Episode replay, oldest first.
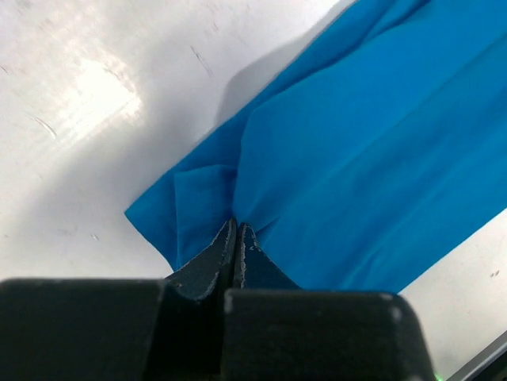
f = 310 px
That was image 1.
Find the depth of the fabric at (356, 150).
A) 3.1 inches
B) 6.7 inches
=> B)
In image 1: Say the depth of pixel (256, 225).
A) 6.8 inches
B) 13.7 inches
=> A)
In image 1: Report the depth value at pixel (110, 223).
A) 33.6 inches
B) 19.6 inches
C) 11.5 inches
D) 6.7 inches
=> D)
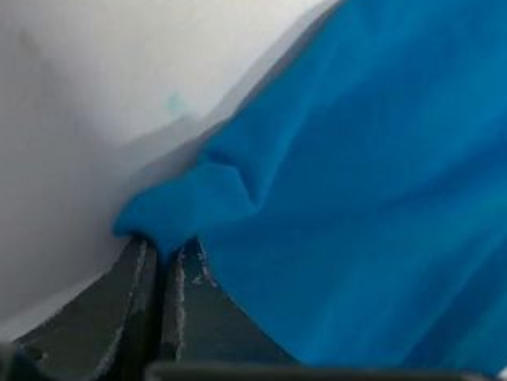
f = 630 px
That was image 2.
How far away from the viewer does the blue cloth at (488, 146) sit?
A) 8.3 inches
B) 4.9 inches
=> A)
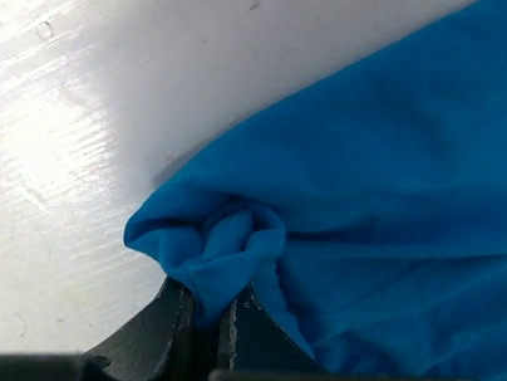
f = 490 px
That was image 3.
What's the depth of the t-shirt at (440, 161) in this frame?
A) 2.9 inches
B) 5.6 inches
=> B)
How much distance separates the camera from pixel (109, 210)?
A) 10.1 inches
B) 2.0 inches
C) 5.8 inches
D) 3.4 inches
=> C)
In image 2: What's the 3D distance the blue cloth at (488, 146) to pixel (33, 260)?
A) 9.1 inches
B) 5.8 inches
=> B)
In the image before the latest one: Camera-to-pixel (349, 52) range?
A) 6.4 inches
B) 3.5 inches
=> A)
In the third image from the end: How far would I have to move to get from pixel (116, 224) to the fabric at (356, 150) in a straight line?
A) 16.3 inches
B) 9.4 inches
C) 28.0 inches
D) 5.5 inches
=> D)
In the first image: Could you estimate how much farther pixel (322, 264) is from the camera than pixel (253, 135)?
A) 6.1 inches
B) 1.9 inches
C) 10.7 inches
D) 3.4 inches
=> B)
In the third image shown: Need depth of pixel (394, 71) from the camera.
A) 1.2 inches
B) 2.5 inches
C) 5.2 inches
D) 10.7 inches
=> C)
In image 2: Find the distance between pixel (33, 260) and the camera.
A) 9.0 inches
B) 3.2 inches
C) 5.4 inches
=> C)
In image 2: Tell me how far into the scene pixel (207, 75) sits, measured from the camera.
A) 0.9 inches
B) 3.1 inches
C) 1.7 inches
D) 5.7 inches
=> D)
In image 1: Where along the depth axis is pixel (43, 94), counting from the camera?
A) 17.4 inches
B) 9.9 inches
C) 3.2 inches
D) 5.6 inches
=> D)
